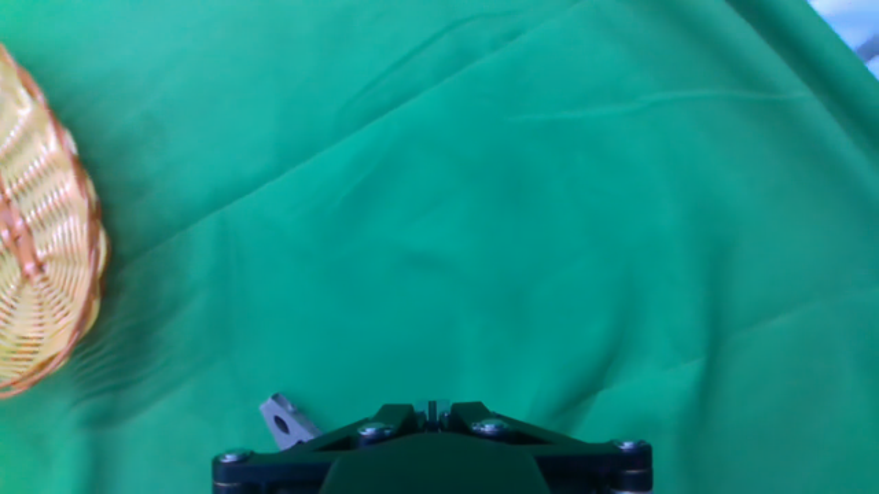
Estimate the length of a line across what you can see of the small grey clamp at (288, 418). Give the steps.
Actual size ≈ 1.8 cm
Edges: (269, 430), (300, 412)
Apparent size = √((300 - 269)² + (430 - 412)²) = 36 px
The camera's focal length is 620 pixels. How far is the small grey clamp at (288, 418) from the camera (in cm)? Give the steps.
Distance = focal length × actual size / apparent size = 620 × 1.8 / 36 = 31.0 cm
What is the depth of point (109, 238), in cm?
34.8
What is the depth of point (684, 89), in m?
0.305
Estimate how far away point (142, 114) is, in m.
0.343
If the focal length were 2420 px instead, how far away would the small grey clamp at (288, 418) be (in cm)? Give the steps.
Distance = focal length × actual size / apparent size = 2420 × 1.8 / 36 = 121.0 cm
